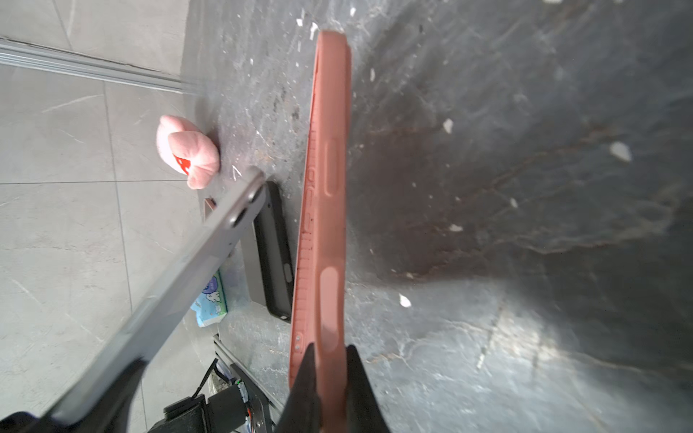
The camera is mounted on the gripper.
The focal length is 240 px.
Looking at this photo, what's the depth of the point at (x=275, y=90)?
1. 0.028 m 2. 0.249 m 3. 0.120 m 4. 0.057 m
2
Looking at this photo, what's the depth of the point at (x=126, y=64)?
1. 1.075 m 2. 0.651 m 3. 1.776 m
2
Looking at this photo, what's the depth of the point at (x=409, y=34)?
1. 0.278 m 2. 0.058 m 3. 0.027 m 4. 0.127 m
4
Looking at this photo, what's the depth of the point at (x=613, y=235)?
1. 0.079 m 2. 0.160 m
1
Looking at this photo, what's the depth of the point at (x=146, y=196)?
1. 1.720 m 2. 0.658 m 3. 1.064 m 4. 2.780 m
2
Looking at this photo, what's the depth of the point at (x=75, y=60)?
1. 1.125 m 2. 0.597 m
2
